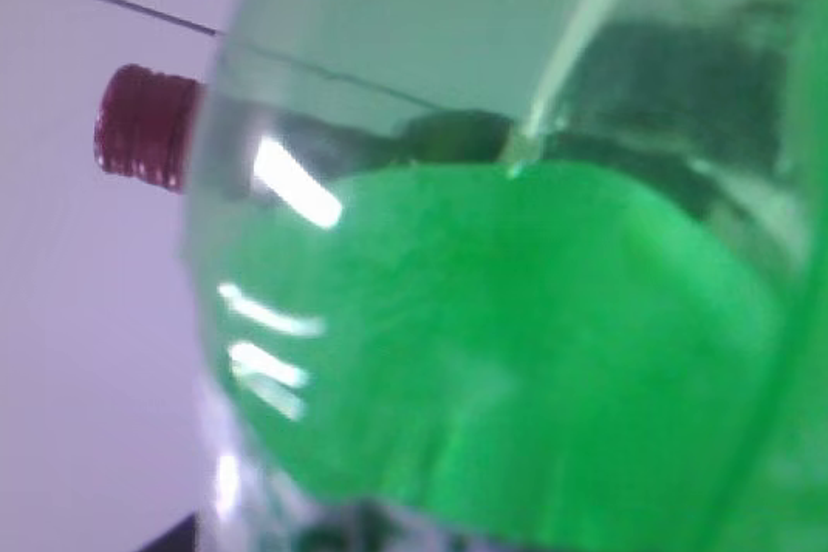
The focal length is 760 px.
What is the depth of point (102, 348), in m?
0.441
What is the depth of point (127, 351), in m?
0.443
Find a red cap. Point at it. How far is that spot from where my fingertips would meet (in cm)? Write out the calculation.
Where the fingertips would meet: at (508, 465), depth ≈ 12.0 cm
Red cap: at (143, 129), depth ≈ 19.0 cm
Forward = object depth - fingertip depth = 19.0 - 12.0 = 7.0 cm
Right of the fingertips ≈ -9.0 cm
Down from the fingertips ≈ -6.5 cm
Distance = √(forward² + right² + down²) = √(7.0² + (-9.0)² + (-6.5)²) = 13.1 cm
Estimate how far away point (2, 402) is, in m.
0.445
